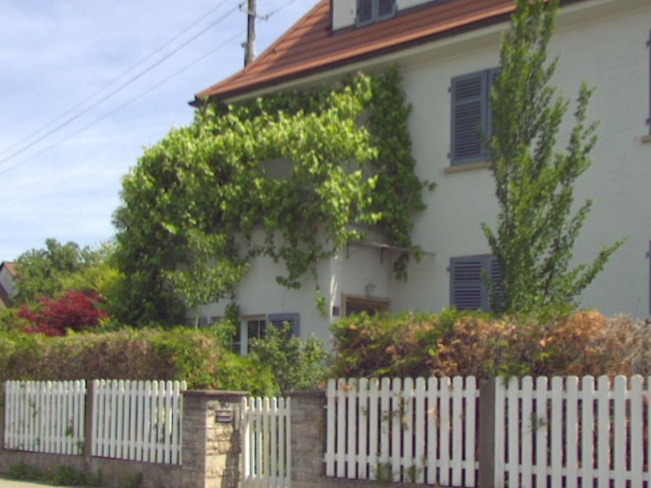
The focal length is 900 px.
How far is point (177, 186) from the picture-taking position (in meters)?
17.2

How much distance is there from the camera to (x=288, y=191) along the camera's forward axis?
15.3m

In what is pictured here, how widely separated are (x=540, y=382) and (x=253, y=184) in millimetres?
8221

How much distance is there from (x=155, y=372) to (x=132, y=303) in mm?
6112

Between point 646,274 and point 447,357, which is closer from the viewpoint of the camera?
point 447,357

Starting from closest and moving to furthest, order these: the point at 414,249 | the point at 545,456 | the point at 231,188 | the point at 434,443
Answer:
1. the point at 545,456
2. the point at 434,443
3. the point at 414,249
4. the point at 231,188

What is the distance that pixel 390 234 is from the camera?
15951 millimetres

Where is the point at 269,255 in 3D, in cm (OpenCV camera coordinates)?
(-97, 20, 1536)

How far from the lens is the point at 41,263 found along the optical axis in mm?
65112

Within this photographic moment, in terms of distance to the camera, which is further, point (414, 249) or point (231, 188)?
point (231, 188)

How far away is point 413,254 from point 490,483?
318 inches

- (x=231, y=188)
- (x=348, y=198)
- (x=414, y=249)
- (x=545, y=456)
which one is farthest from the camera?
(x=231, y=188)

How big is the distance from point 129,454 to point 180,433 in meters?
1.01

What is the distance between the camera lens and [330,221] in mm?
14259

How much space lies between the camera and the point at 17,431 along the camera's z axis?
12954 mm

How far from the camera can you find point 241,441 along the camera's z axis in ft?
35.1

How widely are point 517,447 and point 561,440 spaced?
0.42m

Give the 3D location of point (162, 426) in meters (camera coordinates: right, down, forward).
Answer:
(-2.02, 2.19, 10.91)

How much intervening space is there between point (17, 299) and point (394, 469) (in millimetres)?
56734

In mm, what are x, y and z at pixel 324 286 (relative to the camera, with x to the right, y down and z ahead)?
(-23, 679, 14849)

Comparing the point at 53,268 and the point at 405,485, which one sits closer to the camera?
the point at 405,485

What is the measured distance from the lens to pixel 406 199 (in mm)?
16059

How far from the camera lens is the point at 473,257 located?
15.3 m
